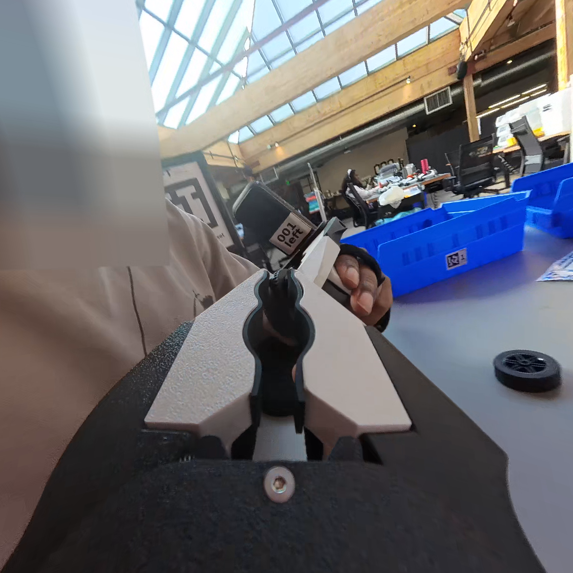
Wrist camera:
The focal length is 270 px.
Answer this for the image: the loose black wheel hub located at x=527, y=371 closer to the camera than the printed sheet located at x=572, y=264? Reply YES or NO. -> YES
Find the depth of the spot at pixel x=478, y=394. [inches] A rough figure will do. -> It's roughly 9 in from the lens.
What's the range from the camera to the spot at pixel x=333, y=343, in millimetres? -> I'd say 87 mm.
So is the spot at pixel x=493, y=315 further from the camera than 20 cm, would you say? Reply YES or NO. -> YES
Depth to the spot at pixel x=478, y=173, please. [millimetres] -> The depth is 3936 mm.
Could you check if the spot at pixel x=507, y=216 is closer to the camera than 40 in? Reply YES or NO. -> YES
